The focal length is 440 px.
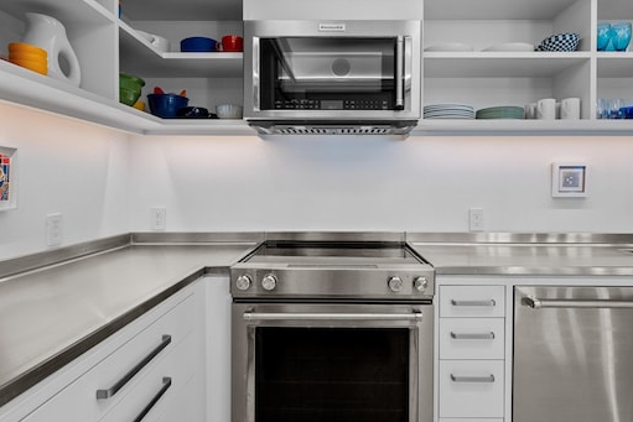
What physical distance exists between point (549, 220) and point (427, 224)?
0.61 m

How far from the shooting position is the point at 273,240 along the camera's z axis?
88.3 inches

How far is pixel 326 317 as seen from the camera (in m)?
1.58

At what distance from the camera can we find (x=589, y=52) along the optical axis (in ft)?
5.86

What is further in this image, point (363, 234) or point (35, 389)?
point (363, 234)

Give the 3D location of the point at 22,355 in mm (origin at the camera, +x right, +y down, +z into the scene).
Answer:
(-503, 248, 791)

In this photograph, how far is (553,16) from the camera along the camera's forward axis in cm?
210

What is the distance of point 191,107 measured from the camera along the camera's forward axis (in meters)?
2.00

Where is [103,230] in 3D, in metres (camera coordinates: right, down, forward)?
(-0.97, 0.09, 2.06)

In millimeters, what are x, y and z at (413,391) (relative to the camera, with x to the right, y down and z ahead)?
(350, 651, 1611)

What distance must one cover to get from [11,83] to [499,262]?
1.62 metres

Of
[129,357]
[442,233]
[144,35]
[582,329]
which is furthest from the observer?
[442,233]

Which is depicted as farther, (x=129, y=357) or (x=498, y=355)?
(x=498, y=355)

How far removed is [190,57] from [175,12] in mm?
394

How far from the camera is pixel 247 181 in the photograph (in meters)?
2.26

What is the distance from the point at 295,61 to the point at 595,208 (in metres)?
1.65

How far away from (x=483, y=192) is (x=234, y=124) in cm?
126

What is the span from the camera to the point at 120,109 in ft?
5.06

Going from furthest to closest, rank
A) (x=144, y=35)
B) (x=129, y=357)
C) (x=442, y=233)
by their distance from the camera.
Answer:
(x=442, y=233) → (x=144, y=35) → (x=129, y=357)

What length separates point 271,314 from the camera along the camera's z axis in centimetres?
162

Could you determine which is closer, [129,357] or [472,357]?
[129,357]

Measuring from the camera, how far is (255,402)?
1664 millimetres

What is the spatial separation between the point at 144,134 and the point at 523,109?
1786 mm
